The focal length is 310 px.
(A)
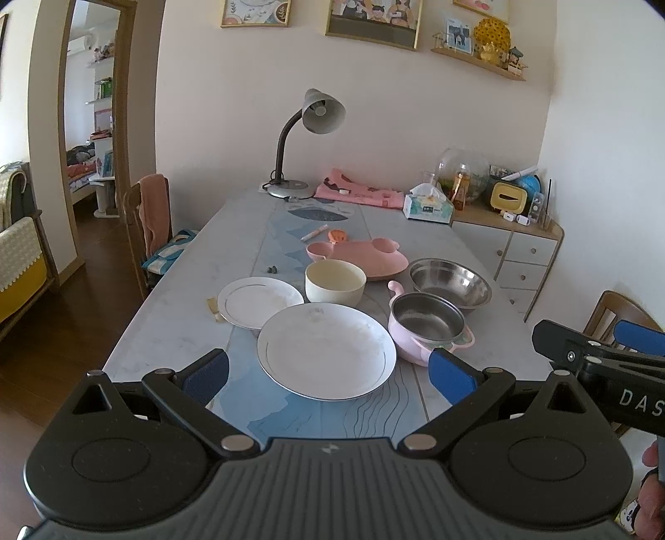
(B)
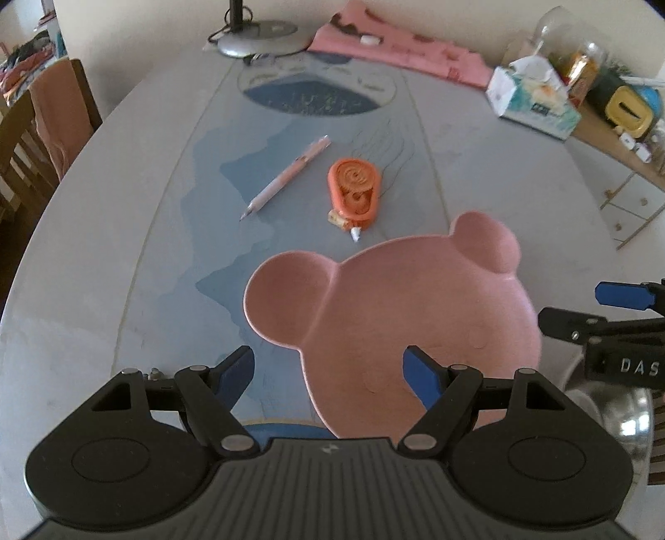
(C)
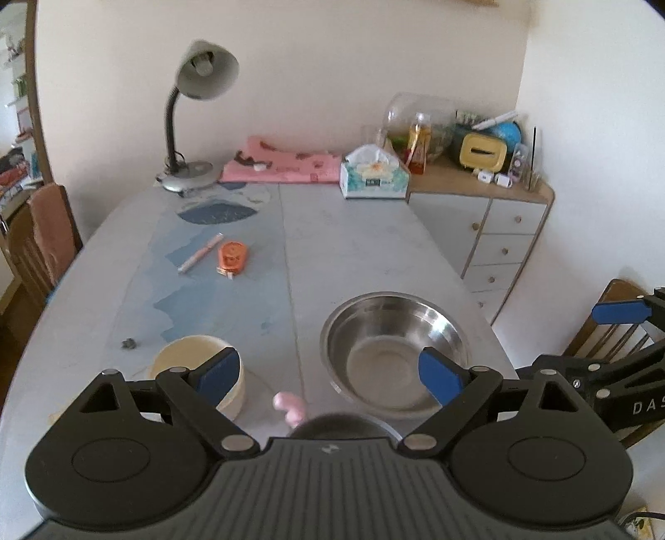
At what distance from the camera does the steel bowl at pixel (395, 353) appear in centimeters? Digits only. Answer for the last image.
41
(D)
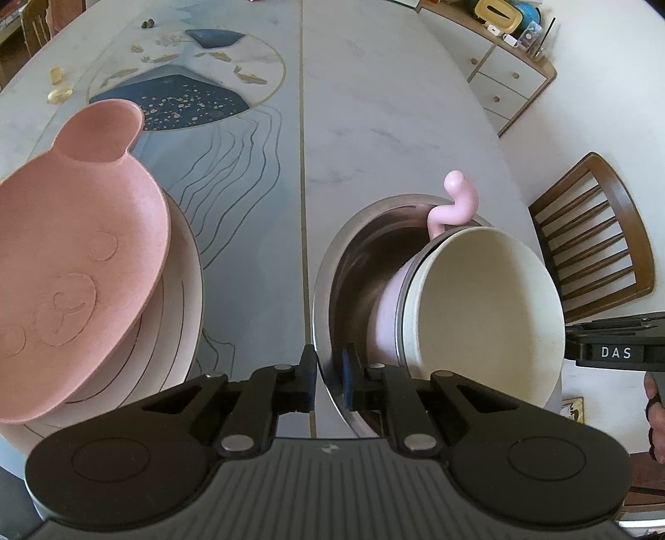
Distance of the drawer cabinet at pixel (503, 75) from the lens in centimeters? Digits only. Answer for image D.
80
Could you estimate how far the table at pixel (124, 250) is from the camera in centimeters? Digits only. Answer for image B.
25
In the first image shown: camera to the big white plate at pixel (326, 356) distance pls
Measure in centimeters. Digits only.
46
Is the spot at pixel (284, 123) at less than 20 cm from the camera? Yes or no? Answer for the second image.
no
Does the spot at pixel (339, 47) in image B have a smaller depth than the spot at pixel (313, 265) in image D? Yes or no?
no
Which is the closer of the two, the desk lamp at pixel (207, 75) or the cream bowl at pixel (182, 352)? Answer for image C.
cream bowl
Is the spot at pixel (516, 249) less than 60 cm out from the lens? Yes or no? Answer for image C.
no
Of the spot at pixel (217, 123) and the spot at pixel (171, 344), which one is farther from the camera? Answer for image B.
spot at pixel (217, 123)
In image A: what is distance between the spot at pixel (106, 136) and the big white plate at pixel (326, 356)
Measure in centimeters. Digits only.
322
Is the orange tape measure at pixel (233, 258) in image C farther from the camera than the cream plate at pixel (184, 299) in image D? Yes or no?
yes
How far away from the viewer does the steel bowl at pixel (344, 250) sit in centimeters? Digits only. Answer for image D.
16
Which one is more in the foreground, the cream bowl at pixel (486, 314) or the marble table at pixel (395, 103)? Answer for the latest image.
cream bowl
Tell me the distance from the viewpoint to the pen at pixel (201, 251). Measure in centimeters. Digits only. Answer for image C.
55
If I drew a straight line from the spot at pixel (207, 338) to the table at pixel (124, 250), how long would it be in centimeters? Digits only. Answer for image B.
13
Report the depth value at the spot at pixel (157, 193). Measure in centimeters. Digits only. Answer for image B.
28
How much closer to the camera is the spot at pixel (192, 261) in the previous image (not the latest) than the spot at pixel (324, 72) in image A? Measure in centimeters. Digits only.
55
